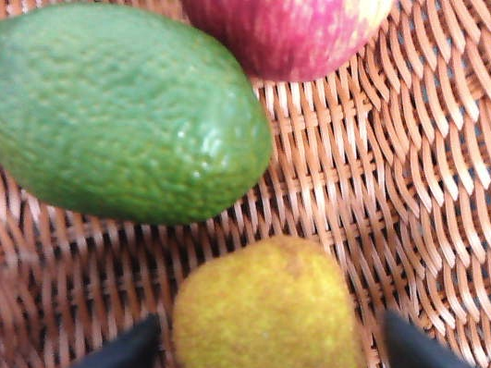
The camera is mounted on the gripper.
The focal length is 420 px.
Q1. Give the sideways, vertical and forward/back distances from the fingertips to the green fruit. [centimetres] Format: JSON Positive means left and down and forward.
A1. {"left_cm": 3.8, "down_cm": -6.0, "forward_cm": -0.1}

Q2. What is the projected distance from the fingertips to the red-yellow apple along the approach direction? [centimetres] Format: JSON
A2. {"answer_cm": 2.0}

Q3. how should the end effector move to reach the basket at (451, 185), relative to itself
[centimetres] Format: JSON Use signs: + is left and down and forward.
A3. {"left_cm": -5.9, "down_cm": -3.3, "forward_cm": 3.1}

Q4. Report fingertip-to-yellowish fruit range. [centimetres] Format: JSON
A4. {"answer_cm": 2.3}

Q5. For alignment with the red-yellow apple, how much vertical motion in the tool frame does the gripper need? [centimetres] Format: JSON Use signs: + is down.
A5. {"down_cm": -7.9}

